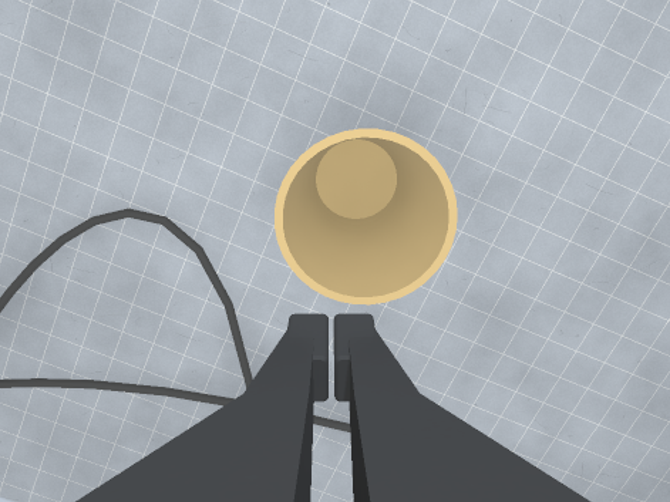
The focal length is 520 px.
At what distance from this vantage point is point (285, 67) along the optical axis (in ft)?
0.787

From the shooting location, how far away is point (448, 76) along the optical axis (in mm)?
242

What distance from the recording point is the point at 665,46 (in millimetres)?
238

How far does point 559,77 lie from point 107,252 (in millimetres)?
240

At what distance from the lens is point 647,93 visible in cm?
24.5

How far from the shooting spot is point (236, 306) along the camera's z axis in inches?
11.04

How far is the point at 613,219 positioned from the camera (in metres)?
0.266

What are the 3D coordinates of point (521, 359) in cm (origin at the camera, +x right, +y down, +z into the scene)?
(10.2, 5.9, 29.2)

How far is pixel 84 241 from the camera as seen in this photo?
26.8cm

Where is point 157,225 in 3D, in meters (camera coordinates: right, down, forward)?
(-0.091, -0.013, 0.265)

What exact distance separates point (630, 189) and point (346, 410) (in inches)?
7.48

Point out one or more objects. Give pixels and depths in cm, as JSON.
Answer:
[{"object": "cup", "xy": [366, 216], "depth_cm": 26.0}]

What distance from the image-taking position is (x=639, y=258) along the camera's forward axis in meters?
0.273
